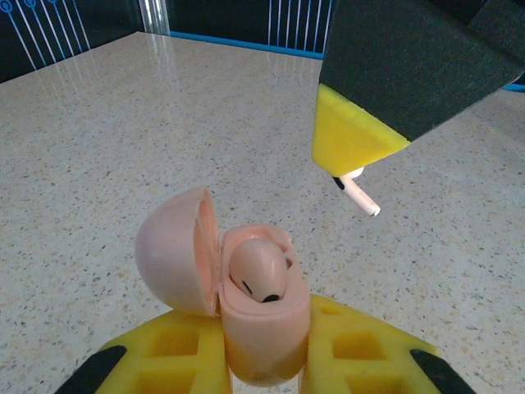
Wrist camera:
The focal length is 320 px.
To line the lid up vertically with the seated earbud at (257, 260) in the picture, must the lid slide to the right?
yes
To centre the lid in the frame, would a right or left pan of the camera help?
left
